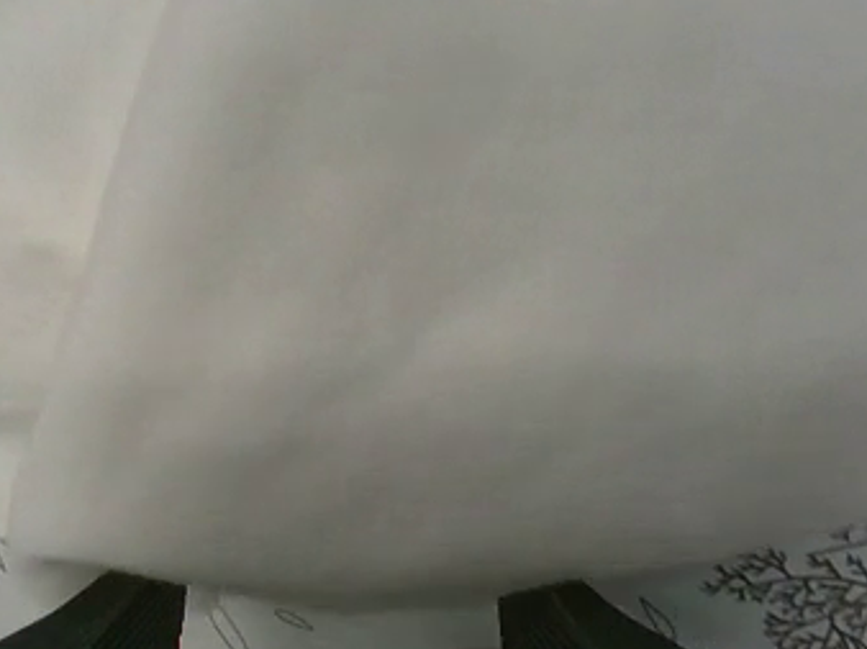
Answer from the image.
Quick one: depth of the cloth at pixel column 504, row 196? Give it in cm.
Answer:
10.8
Is the closest approach of the TCP's axis to the cloth at pixel column 504, row 196 within 3.1 cm? True or false?
Answer:
false
